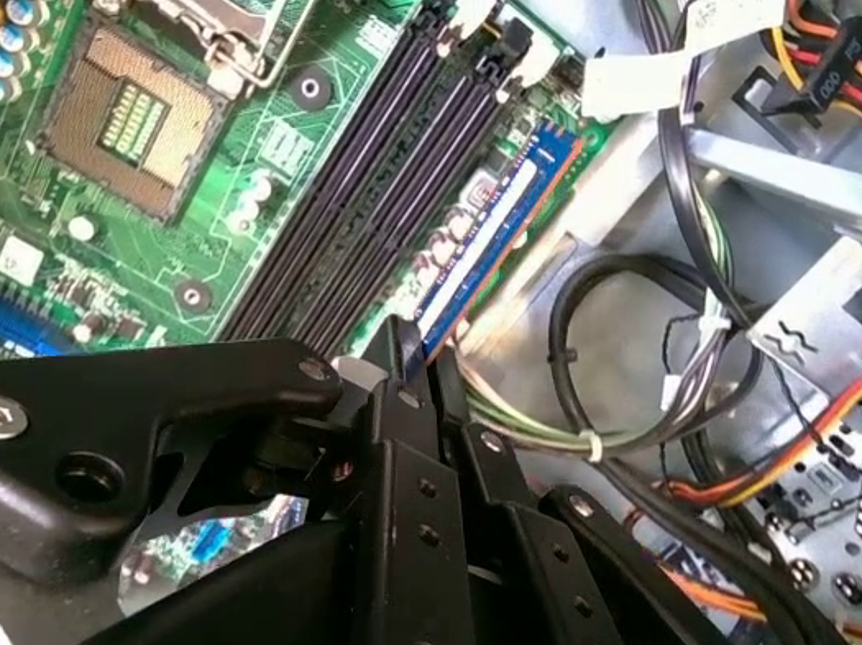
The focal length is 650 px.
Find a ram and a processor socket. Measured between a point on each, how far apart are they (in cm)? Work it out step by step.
Ram: at (504, 217), depth ~ 19.7 cm
Processor socket: at (128, 110), depth ~ 18.4 cm
Offset across the image ~ 11.3 cm
Depth offset = 19.7 - 18.4 = 1.3 cm
Total distance = sqrt(offset across the image**2 + depth offset**2) = sqrt(11.3**2 + 1.3**2) = 11.4 cm
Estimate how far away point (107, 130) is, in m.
0.19
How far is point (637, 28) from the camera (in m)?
0.18
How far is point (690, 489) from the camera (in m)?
0.23
